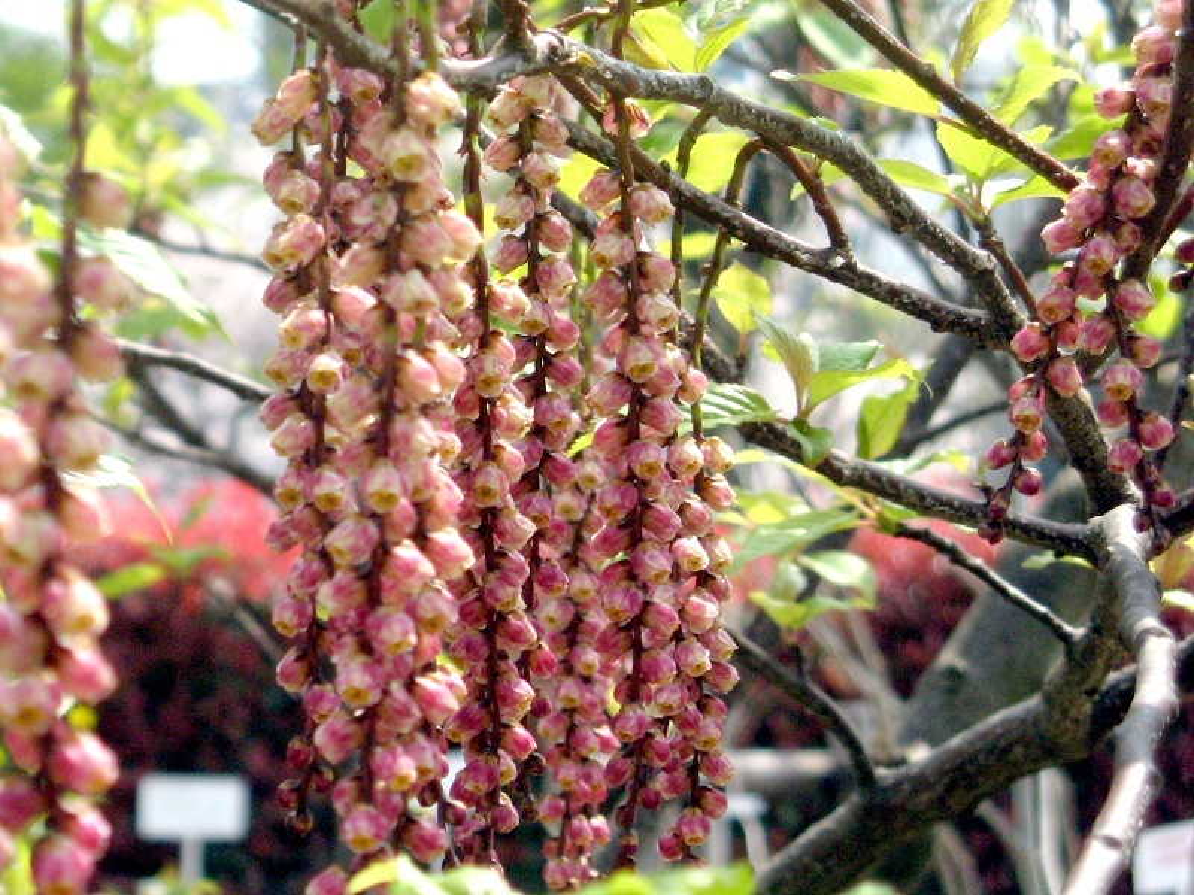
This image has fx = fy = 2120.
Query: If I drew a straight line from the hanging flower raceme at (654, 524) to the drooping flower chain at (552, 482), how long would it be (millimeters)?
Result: 19
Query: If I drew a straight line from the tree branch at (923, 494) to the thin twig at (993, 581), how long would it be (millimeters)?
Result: 57
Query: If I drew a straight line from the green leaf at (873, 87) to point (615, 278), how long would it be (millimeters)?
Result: 82
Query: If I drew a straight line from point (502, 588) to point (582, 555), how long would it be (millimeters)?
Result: 30
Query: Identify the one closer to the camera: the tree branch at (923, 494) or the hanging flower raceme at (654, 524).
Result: hanging flower raceme
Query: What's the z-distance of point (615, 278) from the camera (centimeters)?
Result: 32.5
